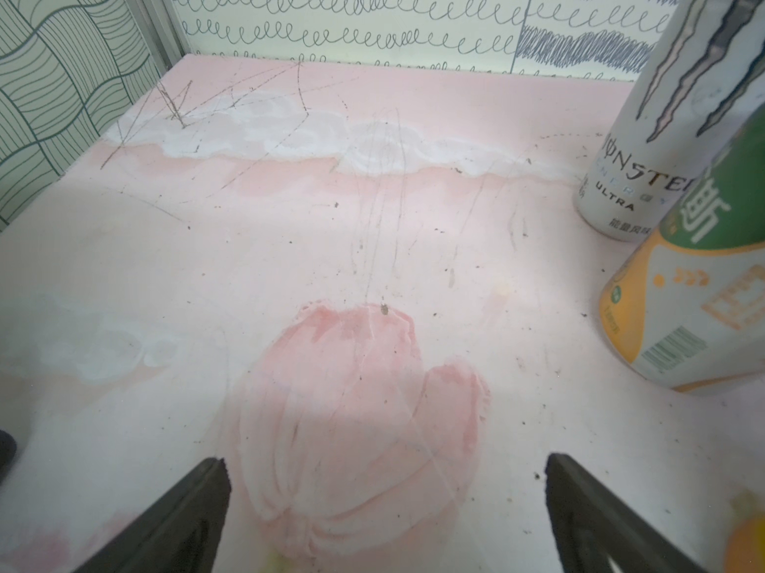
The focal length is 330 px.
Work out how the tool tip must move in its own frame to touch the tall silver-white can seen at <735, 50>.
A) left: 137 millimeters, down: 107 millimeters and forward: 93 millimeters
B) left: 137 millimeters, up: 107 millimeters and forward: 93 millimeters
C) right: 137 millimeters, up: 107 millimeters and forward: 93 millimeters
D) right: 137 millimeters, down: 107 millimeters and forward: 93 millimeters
C
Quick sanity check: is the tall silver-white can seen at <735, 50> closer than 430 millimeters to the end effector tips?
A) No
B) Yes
B
